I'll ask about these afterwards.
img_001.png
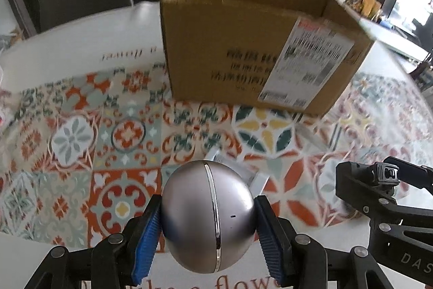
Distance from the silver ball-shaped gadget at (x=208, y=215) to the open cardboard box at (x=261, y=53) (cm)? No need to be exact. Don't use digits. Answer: eighteen centimetres
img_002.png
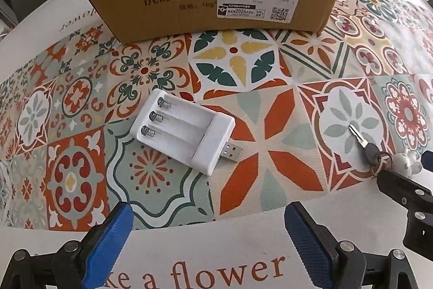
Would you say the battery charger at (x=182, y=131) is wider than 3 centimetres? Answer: yes
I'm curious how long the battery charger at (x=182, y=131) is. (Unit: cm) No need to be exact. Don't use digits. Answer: nine centimetres
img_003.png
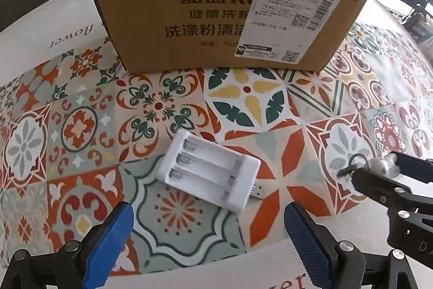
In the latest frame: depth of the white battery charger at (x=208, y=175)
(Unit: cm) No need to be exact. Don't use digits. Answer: seventeen centimetres
